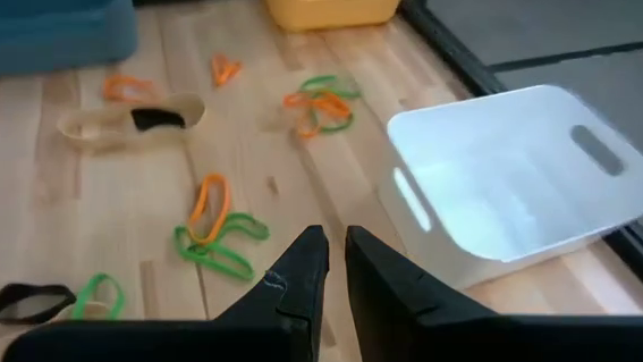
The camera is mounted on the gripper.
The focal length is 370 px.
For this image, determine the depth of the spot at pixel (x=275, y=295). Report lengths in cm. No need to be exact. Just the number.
7

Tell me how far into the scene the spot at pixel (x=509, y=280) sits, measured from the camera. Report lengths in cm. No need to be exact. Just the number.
32

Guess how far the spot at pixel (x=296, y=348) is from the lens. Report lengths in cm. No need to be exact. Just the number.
3

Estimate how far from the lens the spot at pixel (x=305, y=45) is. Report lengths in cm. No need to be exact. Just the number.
50

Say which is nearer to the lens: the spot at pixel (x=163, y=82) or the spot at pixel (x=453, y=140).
spot at pixel (x=453, y=140)

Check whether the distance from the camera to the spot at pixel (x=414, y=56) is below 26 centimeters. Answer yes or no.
No

